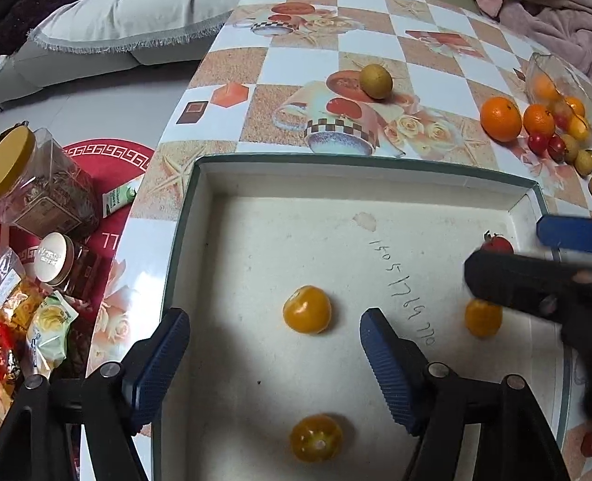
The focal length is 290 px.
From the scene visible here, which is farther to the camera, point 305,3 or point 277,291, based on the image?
point 305,3

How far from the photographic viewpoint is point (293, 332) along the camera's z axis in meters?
0.135

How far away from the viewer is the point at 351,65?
218 millimetres

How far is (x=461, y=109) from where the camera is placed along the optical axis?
0.202 meters

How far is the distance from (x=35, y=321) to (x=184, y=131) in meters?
0.300

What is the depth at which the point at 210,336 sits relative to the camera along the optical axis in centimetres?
13.4

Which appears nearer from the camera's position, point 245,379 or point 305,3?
point 245,379

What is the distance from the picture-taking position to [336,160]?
13.7cm

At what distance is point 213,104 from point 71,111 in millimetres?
1421

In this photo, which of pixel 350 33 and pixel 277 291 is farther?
pixel 350 33

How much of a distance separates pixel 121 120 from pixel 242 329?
1174 millimetres

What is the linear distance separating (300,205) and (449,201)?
0.093 metres

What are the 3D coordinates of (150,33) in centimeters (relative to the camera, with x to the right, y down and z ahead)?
(-46.6, -68.6, 67.2)

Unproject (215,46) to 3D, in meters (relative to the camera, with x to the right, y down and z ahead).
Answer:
(-0.078, -0.199, 0.237)

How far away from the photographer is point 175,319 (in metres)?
0.099

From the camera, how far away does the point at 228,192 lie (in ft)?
0.526

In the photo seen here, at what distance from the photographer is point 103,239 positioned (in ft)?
1.197

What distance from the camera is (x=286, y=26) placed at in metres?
0.248

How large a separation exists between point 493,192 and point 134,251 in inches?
8.92

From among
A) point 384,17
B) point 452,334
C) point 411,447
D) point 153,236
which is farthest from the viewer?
point 384,17

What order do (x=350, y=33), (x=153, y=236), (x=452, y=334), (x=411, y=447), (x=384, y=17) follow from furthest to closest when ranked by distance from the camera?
(x=384, y=17) → (x=350, y=33) → (x=153, y=236) → (x=452, y=334) → (x=411, y=447)

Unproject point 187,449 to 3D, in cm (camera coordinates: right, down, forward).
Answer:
(-5.3, 10.7, 11.0)

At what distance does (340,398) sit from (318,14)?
367mm
